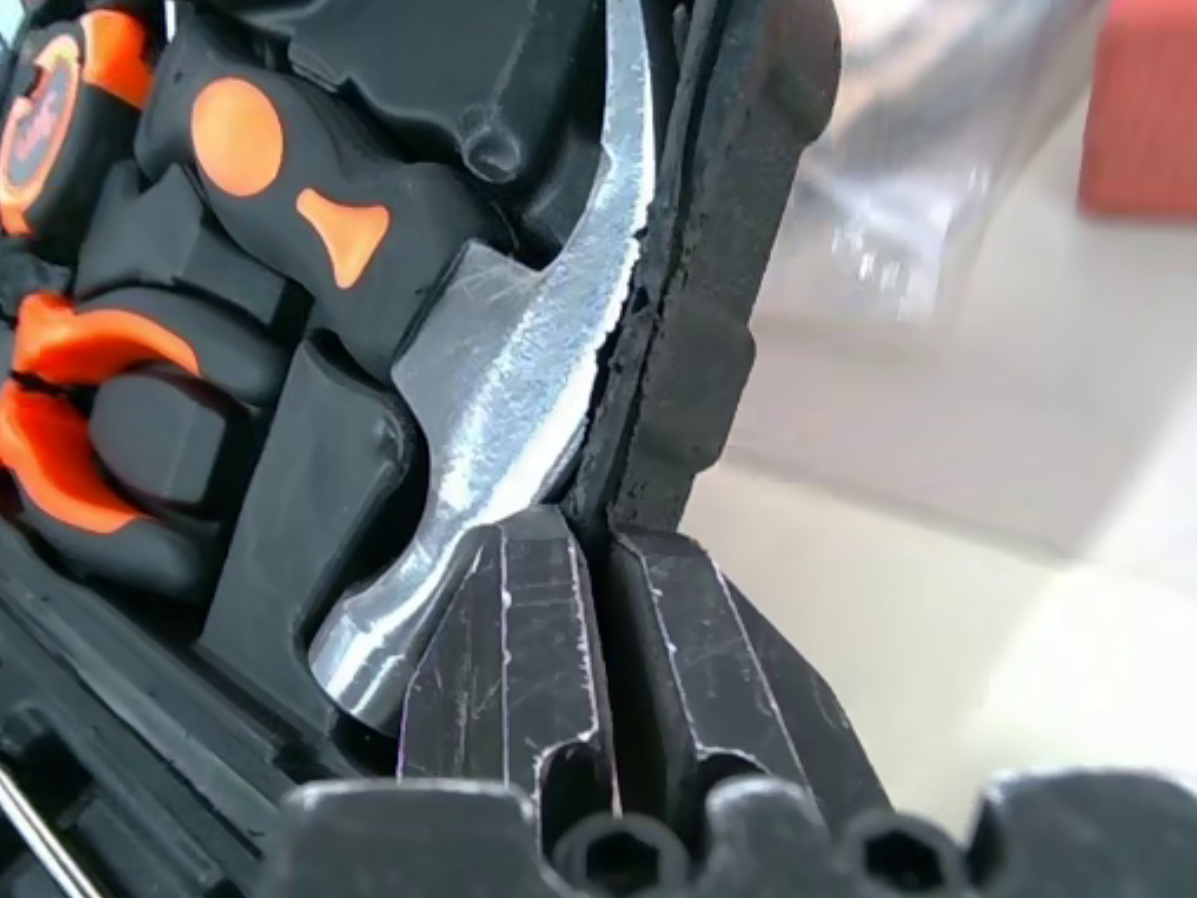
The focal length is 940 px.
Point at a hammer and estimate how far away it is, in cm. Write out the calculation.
Pixel: (484, 401)
Opposite edges: (333, 698), (651, 93)
Size in the image = sqrt((651 - 333)^2 + (698 - 93)^2) = 683 px
True size ≈ 8.3 cm
Depth = focal length * true size / size in the image = 940 * 8.3 / 683 = 11.4 cm
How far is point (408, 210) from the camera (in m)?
0.125
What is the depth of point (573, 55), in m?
0.117
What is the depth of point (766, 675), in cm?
7.1
